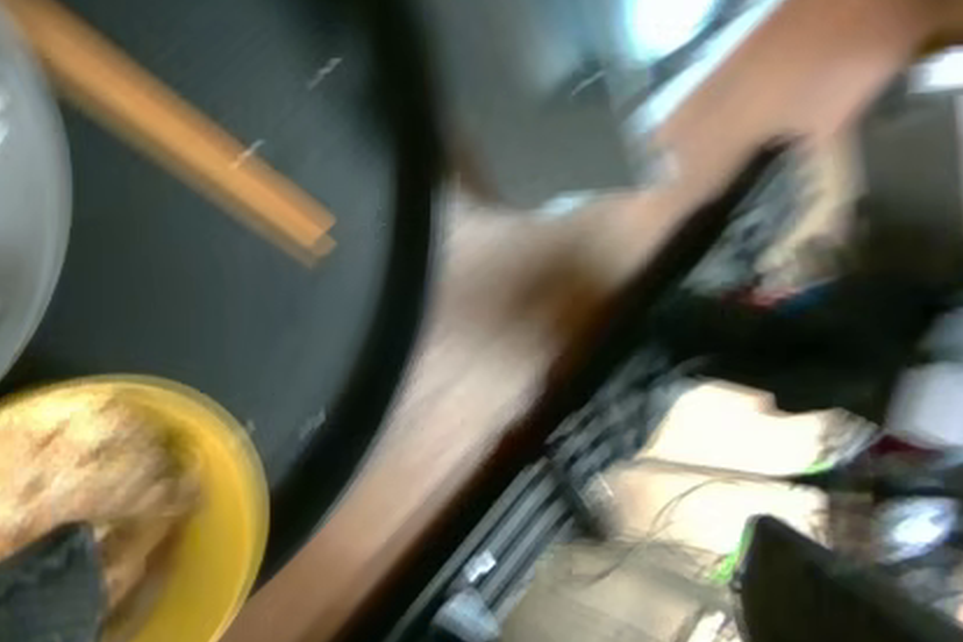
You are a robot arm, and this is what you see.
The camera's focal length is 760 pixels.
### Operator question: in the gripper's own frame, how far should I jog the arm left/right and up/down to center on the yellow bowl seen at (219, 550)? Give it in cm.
Go 7.9 cm to the left and 14.3 cm down.

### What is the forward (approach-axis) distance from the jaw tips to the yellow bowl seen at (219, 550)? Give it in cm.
14.5 cm along the approach axis.

